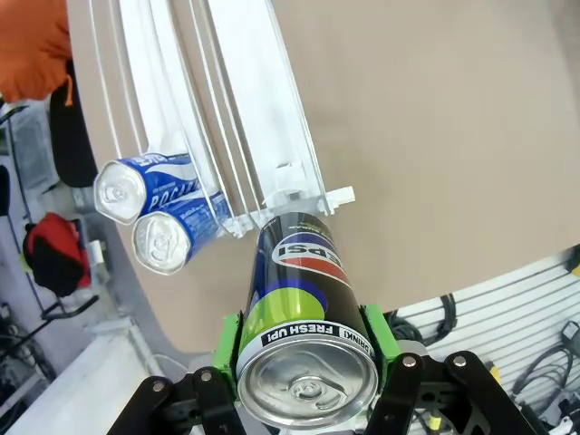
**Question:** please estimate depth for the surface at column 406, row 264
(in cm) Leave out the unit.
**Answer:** 38.6

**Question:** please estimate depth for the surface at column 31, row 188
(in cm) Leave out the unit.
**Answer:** 122.6

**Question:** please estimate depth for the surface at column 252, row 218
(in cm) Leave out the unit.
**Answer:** 37.6

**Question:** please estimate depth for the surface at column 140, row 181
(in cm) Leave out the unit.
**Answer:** 23.2

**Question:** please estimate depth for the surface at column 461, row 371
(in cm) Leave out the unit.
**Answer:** 9.2

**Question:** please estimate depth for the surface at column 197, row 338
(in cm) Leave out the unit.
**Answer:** 43.4

